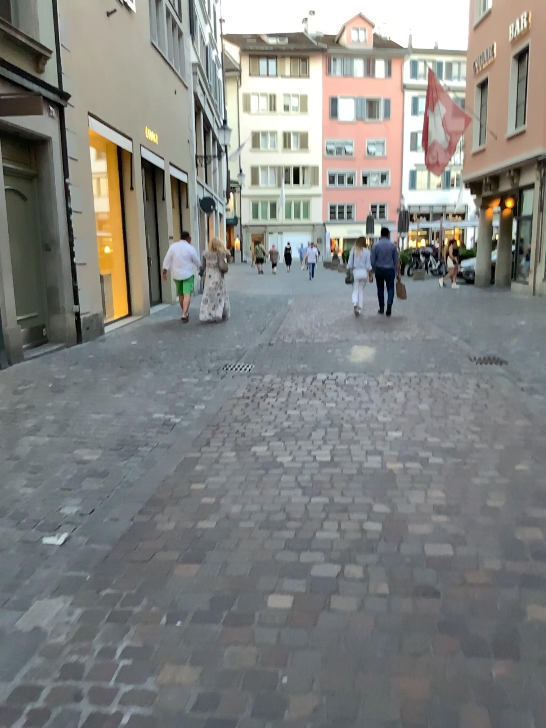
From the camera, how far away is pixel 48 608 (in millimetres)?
2289

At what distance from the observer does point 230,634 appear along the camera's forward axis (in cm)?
207

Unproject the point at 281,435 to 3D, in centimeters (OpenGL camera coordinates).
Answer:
(7, -56, -427)

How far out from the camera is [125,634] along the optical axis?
2102mm

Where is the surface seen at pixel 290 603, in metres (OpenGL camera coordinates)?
(0.07, -0.91, -2.24)

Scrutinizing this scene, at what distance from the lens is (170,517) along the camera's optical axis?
3074 millimetres

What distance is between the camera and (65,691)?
183 centimetres

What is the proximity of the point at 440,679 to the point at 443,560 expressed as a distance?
746 millimetres

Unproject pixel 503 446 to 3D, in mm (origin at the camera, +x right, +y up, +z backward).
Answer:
(1485, -580, -3889)

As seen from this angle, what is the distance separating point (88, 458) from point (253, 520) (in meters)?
1.47

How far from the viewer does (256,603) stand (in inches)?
88.7

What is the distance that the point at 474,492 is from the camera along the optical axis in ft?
10.5

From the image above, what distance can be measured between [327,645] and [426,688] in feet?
1.13

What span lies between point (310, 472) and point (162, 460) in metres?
0.99

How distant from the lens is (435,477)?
11.3ft

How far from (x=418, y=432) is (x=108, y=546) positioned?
2.28 metres

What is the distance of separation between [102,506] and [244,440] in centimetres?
123

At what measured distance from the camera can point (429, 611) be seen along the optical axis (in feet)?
7.13
